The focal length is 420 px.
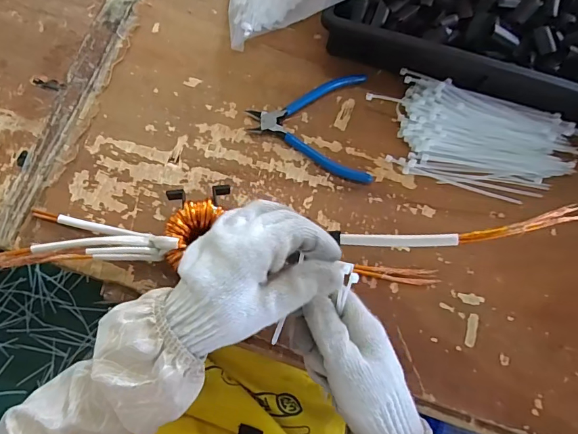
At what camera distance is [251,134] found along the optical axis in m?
0.474

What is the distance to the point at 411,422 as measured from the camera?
31.1 cm

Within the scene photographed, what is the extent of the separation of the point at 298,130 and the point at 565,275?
1.023 ft

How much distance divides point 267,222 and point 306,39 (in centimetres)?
31.1

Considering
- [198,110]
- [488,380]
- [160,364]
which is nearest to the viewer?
[160,364]

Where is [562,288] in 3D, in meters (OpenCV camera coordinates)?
(0.271, 0.074, 0.461)

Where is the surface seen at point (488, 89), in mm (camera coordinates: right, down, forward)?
(207, -134, 486)

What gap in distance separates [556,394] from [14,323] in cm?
117.9

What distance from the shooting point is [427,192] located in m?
0.477

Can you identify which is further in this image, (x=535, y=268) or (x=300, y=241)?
(x=535, y=268)

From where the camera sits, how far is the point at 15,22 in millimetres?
484

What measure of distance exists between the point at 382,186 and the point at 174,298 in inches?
10.72

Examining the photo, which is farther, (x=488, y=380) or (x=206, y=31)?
(x=206, y=31)

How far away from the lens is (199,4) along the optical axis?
52.3cm

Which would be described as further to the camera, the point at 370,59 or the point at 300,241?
the point at 370,59

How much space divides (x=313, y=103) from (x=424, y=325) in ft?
0.879

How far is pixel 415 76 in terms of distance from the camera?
501 mm

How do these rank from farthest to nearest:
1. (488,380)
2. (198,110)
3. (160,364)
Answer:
(198,110) → (488,380) → (160,364)

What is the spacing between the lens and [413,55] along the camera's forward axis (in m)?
0.483

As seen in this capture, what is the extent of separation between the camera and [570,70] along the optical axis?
1.541ft

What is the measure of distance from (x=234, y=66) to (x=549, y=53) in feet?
1.076

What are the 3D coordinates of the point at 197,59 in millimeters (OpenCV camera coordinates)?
(-112, -187, 496)

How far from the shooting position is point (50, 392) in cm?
30.0
